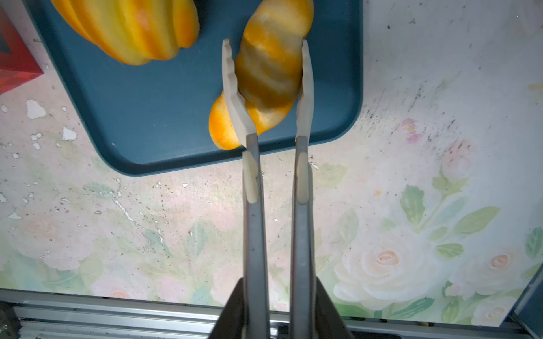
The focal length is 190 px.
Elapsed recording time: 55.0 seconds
how far the croissant near <269, 67> from the ridged bun near <129, 29>
(Unit: cm) Tell me briefly.
9.1 cm

Estimate the camera's range to the ridged bun near <129, 29>. (Unit: cm) Answer in a sentence.
That's 12.2 cm.

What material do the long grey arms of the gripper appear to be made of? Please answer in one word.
Metal

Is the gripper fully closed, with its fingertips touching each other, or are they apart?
Open, with fingertips apart

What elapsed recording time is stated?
The stated elapsed recording time is 55.0 seconds.

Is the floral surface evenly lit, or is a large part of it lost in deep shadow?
The floral surface is fairly evenly lit, without any large area lost in deep shadow.

Which sits closer to the camera, the dark teal tray near <147, 117> or the croissant near <269, 67>, in this frame? Answer in a sentence.
The croissant is in front.

